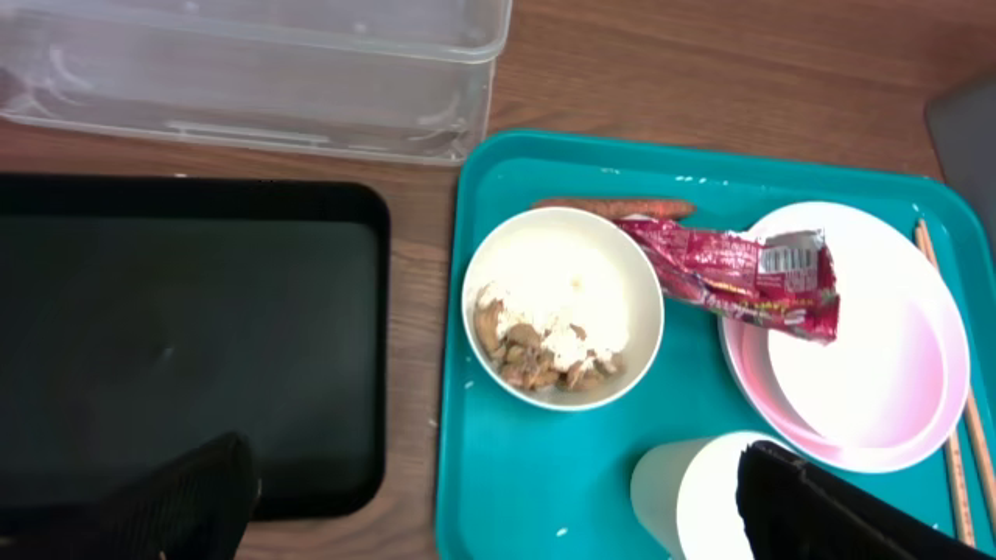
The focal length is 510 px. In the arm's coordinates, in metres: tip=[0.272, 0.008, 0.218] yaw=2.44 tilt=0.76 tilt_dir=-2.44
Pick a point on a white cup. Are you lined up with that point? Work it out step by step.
White cup: at (682, 484)
Spot straight below the gripper: (442, 441)
Offset right in the image: about 0.110 m
Offset up in the image: about -0.018 m
Image right, in the arm's axes = (cos(yaw), sin(yaw)) = (cos(2.44), sin(2.44)) = (-0.764, 0.645)
Image up, in the arm's axes = (-sin(yaw), cos(yaw)) = (-0.645, -0.764)
Move = offset right * image right + offset up * image up = 0.110 * (-0.764, 0.645) + (-0.018) * (-0.645, -0.764) = (-0.072, 0.085) m
Goal = tip + move = (0.272, 0.008) + (-0.072, 0.085) = (0.200, 0.093) m
Distance to move = sqrt((-0.072)^2 + 0.085^2) = 0.111 m
Lined up (within 0.02 m)? 0.111 >= 0.02, so no
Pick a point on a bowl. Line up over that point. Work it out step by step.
Bowl: at (562, 231)
Spot straight below the gripper: (442, 441)
Offset right in the image: about 0.069 m
Offset up in the image: about 0.126 m
Image right, in the arm's axes = (cos(yaw), sin(yaw)) = (cos(2.44), sin(2.44)) = (-0.764, 0.645)
Image up, in the arm's axes = (-sin(yaw), cos(yaw)) = (-0.645, -0.764)
Move = offset right * image right + offset up * image up = 0.069 * (-0.764, 0.645) + 0.126 * (-0.645, -0.764) = (-0.134, -0.052) m
Goal = tip + move = (0.272, 0.008) + (-0.134, -0.052) = (0.138, -0.044) m
Distance to move = sqrt((-0.134)^2 + (-0.052)^2) = 0.144 m
Lined up before the move (within 0.02 m)? 0.144 >= 0.02, so no
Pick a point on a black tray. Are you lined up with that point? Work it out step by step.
Black tray: at (195, 288)
Spot straight below the gripper: (442, 441)
Offset right in the image: about -0.155 m
Offset up in the image: about 0.089 m
Image right, in the arm's axes = (cos(yaw), sin(yaw)) = (cos(2.44), sin(2.44)) = (-0.764, 0.645)
Image up, in the arm's axes = (-sin(yaw), cos(yaw)) = (-0.645, -0.764)
Move = offset right * image right + offset up * image up = -0.155 * (-0.764, 0.645) + 0.089 * (-0.645, -0.764) = (0.061, -0.168) m
Goal = tip + move = (0.272, 0.008) + (0.061, -0.168) = (0.333, -0.160) m
Distance to move = sqrt(0.061^2 + (-0.168)^2) = 0.179 m
Lined up (within 0.02 m)? 0.179 >= 0.02, so no
